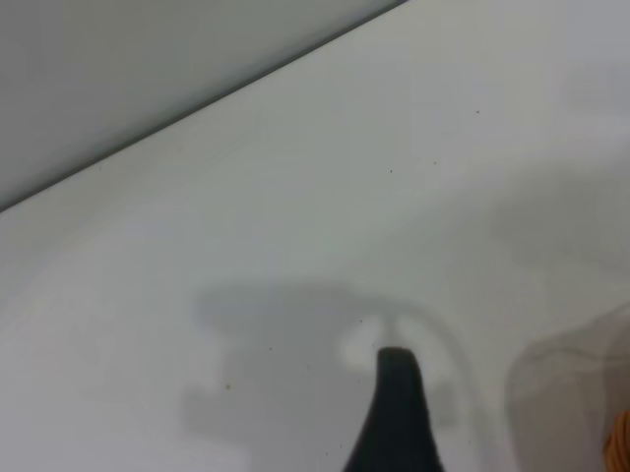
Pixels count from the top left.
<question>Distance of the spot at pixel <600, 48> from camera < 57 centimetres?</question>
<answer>Yes.</answer>
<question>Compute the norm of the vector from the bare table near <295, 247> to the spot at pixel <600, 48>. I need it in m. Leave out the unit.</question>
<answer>0.252</answer>
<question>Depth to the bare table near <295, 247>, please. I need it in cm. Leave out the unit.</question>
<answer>39.5</answer>
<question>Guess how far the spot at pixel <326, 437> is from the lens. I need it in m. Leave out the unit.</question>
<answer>0.375</answer>
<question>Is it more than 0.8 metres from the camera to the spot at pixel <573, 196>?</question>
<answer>No.</answer>
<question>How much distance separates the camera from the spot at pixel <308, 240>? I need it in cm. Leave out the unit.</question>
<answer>39.6</answer>
